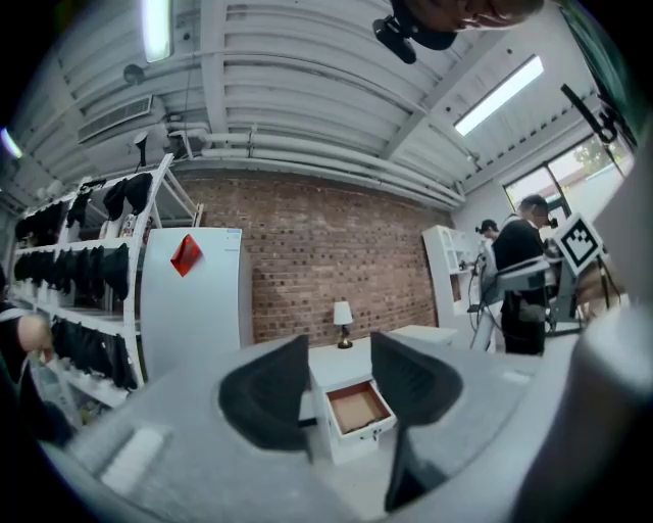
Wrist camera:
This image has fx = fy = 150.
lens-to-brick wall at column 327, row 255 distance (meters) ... 1.57
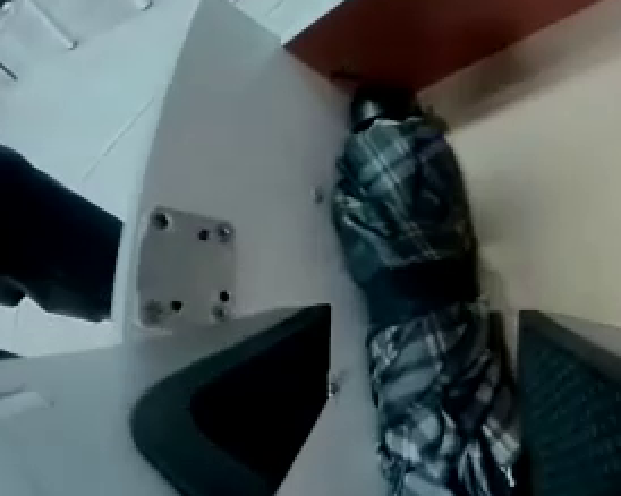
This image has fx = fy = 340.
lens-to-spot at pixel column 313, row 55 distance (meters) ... 0.21
